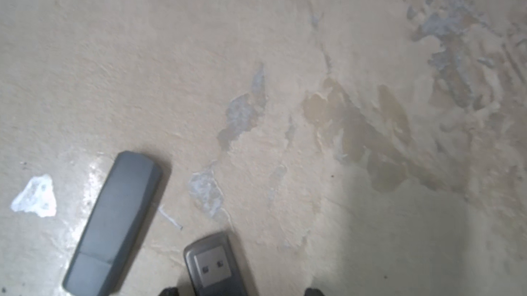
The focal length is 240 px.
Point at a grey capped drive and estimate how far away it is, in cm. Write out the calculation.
Location: (115, 222)
Edges: (88, 216), (137, 236)
Apparent size = sqrt((137 - 88)^2 + (236 - 216)^2) = 53 px
True size ≈ 2.0 cm
Distance from the camera = focal length * true size / apparent size = 240 * 2.0 / 53 = 9.1 cm
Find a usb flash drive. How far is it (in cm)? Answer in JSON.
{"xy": [218, 274], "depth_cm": 9.6}
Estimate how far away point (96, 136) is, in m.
0.107
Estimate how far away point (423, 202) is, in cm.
11.6
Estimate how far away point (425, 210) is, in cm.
11.6
